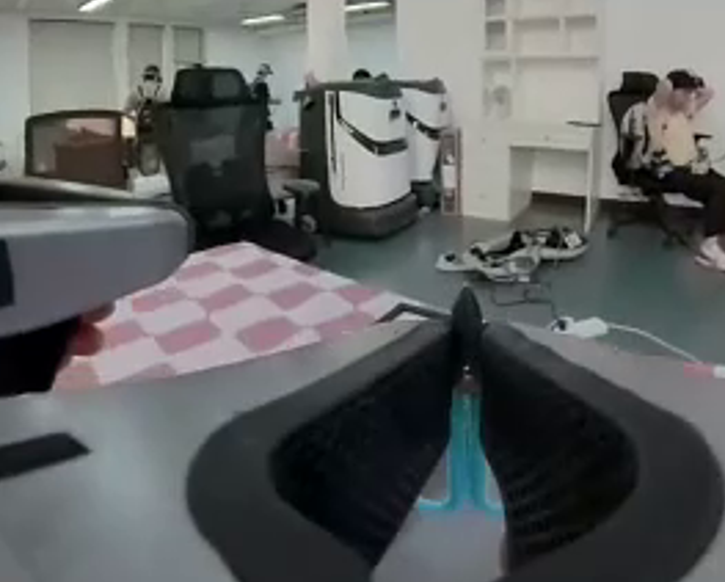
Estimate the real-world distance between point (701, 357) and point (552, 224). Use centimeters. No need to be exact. Just about 161 centimeters.
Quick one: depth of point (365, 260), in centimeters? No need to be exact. It's roughly 259 centimeters from the lens.
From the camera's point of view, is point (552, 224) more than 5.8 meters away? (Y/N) N
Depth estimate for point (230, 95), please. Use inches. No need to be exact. It's roughly 69 inches from the lens.
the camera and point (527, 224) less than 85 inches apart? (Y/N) N
